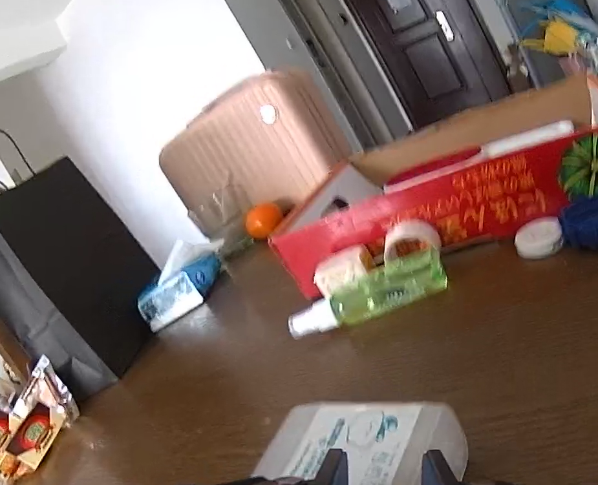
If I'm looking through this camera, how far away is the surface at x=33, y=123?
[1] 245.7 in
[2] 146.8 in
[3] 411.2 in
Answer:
2
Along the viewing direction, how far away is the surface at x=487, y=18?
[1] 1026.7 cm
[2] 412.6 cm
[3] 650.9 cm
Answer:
2
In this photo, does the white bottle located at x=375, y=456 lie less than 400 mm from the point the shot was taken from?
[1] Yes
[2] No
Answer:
1
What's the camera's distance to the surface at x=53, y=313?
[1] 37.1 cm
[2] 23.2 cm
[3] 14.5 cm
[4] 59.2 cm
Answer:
4
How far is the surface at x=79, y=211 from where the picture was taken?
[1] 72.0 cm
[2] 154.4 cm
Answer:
1
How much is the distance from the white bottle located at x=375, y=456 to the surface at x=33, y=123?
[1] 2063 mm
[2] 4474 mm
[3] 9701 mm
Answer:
2
